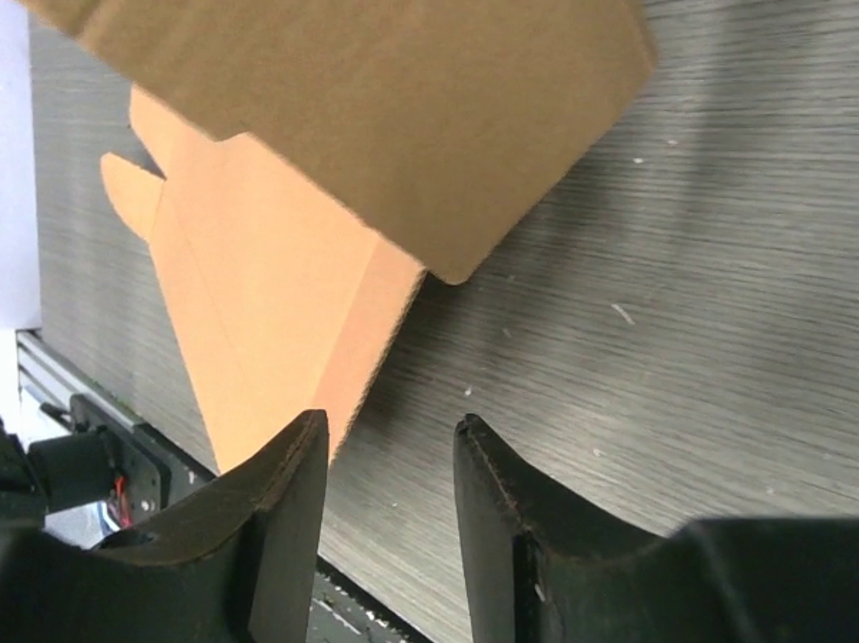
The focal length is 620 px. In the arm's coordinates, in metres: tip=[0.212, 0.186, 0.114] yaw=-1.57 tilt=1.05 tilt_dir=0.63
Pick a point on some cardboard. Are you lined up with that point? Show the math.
Cardboard: pixel (287, 284)
Where the gripper would land, going straight down: (594, 381)
Gap right in the picture ≈ -0.146 m
Gap up in the picture ≈ 0.035 m
Picture right, in the arm's axes = (cos(yaw), sin(yaw)) = (cos(-1.57), sin(-1.57)) = (0.001, -1.000)
Picture up, in the arm's axes = (-sin(yaw), cos(yaw)) = (1.000, 0.001)
Move = gap right × picture right + gap up × picture up = -0.146 × (0.001, -1.000) + 0.035 × (1.000, 0.001) = (0.035, 0.146) m
New position = tip + move = (0.212, 0.186) + (0.035, 0.146) = (0.247, 0.332) m
Length of the move = √(0.035² + 0.146²) = 0.150 m
Lined up (within 0.02 m)? 0.150 ≥ 0.02, so no
